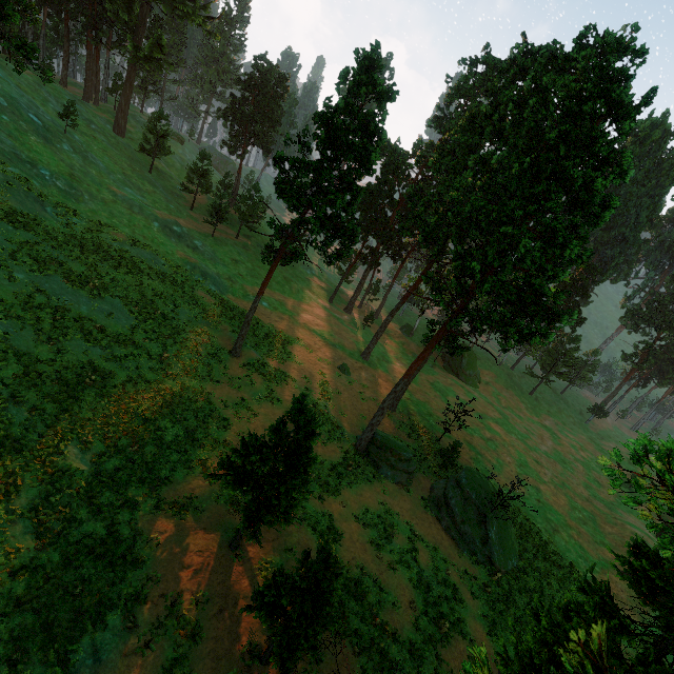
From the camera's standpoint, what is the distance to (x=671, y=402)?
262 feet

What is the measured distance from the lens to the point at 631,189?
6594 cm

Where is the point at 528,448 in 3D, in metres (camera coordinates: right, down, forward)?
(26.20, 15.23, 46.19)

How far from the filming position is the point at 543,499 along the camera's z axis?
3616 cm

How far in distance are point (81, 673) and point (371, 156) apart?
89.0 ft

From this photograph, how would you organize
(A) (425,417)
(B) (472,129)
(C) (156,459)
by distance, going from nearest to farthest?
(C) (156,459) < (B) (472,129) < (A) (425,417)

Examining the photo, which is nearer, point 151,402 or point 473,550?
point 151,402

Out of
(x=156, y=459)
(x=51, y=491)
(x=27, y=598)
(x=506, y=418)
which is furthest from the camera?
(x=506, y=418)

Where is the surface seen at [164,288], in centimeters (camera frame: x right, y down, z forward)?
(-1560, -444, 3053)

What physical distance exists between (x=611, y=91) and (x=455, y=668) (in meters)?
31.4

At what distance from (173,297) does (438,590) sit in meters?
29.9

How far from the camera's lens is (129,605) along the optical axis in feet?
41.2

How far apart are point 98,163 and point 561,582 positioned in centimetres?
6183

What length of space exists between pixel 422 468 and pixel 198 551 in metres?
21.2

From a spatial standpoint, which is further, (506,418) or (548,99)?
(506,418)

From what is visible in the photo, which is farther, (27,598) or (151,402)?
(151,402)

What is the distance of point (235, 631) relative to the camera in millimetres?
13500

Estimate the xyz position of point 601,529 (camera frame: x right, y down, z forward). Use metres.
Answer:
(28.34, 20.57, 36.06)

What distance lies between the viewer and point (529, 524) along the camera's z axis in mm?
30844

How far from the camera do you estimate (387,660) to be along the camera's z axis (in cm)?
1520

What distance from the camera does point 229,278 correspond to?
41.7 metres

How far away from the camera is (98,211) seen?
1302 inches

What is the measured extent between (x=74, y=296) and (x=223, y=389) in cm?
1179
